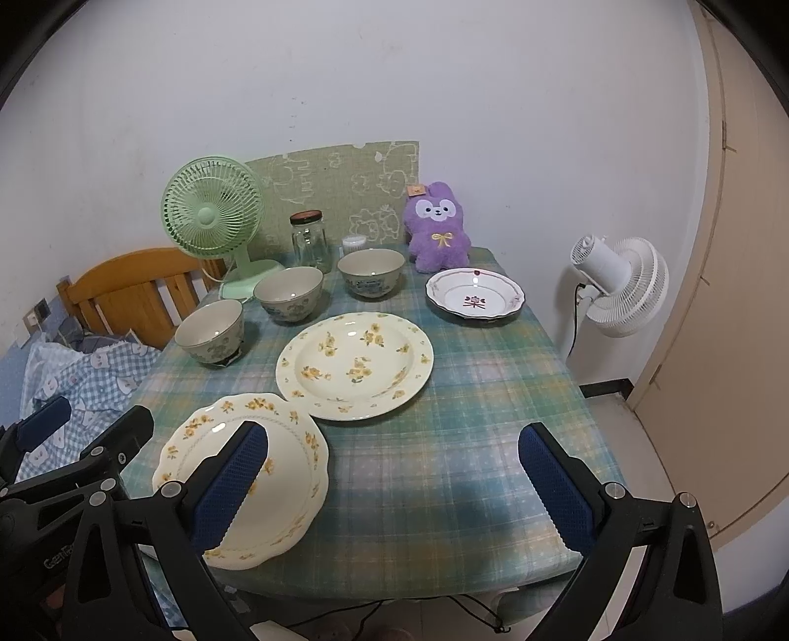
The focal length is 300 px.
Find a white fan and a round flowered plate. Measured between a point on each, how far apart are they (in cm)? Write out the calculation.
White fan: pixel (628, 274), depth: about 57.7 cm
Round flowered plate: pixel (357, 366), depth: about 41.3 cm
Difference in the image plane: about 66.6 cm
Depth difference = 57.7 - 41.3 = 16.4 cm
Total distance = sqrt(difference in the image plane^2 + depth difference^2) = sqrt(66.6^2 + 16.4^2) = 68.6 cm
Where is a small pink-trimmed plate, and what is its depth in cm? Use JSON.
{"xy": [469, 292], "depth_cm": 55.3}
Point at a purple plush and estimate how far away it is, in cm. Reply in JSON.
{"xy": [439, 243], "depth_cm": 60.8}
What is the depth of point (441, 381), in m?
0.388
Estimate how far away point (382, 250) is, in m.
0.580
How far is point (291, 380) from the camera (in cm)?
35.8
